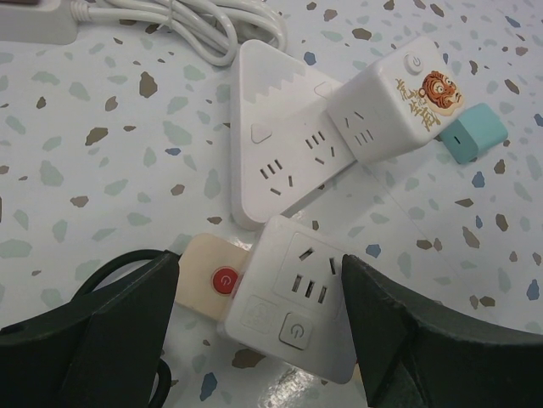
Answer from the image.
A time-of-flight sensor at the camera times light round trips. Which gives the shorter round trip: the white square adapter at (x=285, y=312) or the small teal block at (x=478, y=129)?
the white square adapter
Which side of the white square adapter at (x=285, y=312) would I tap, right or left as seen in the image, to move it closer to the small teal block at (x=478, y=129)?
left
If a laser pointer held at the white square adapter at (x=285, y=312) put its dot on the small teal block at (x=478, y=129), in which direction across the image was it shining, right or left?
right
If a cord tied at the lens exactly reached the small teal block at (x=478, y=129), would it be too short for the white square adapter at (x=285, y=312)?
no
